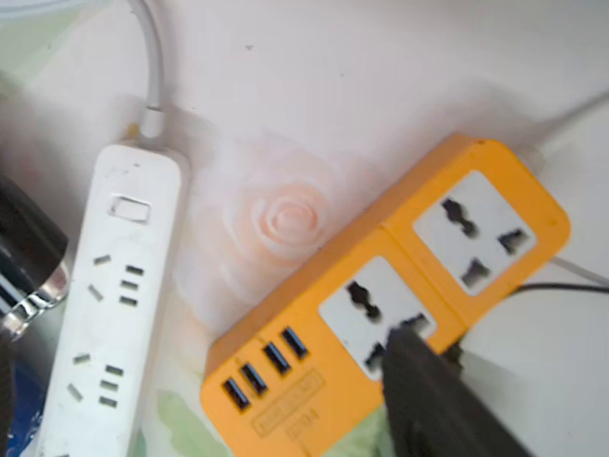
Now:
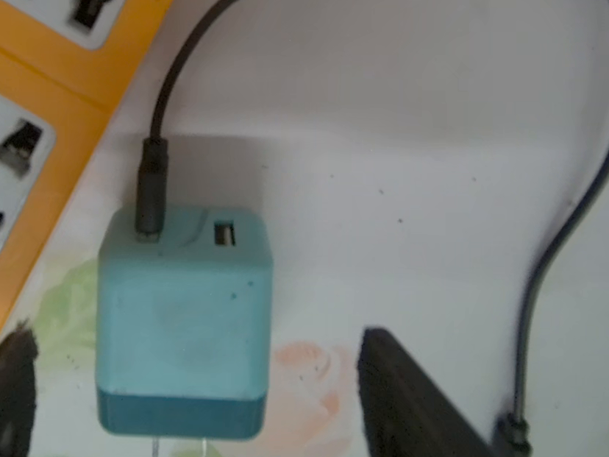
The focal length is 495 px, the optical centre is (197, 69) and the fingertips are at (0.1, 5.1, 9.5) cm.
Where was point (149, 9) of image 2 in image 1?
[502, 288]
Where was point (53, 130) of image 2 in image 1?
[435, 325]
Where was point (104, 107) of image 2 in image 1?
[464, 325]
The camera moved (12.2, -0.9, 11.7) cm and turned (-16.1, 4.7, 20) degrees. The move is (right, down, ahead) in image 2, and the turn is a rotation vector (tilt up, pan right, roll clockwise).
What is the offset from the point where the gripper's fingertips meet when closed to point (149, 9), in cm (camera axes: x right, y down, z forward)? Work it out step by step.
In image 1: (502, 288)
Lens distortion: small
Without the rotation = (502, 288) rotated by (16.1, -4.7, -20) degrees = (463, 36)
Parallax in x = 463 − 149 = 314 px
Pixels from centre = 463 − 197 = 266 px
Depth = (focal length × move right − pixels from centre × move ahead) ÷ parallax = (495 × 12.2 − 266 × 11.7) ÷ 314 = (6039 − 3112.2) ÷ 314 = 2926.8 ÷ 314 = 9.3 cm
Right of the camera = (x − centre x) × depth ÷ focal length = (149 − 197) × 9.3 ÷ 495 = -0.9 cm
Down from the camera = (y − centre y) × depth ÷ focal length = (9 − 69) × 9.3 ÷ 495 = -1.1 cm
From the fingertips = (right, down, depth) − fingertips = (-0.9, -1.1, 9.3) − (0.1, 5.1, 9.5) = (-1.0, -6.2, -0.2) cm
Between the fingers? no
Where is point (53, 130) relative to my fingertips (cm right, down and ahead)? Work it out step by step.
In image 1: (435, 325)
Lens distortion: small
Without the rotation = (435, 325) rotated by (16.1, -4.7, -20) degrees = (414, 87)
Parallax in x = 414 − 53 = 361 px
Pixels from centre = 414 − 197 = 217 px
Depth = (focal length × move right − pixels from centre × move ahead) ÷ parallax = (495 × 12.2 − 217 × 11.7) ÷ 361 = (6039 − 2538.9) ÷ 361 = 3500.1 ÷ 361 = 9.7 cm
Right of the camera = (x − centre x) × depth ÷ focal length = (53 − 197) × 9.7 ÷ 495 = -2.8 cm
Down from the camera = (y − centre y) × depth ÷ focal length = (130 − 69) × 9.7 ÷ 495 = 1.2 cm
From the fingertips = (right, down, depth) − fingertips = (-2.8, 1.2, 9.7) − (0.1, 5.1, 9.5) = (-2.9, -3.9, 0.2) cm
Between the fingers? no
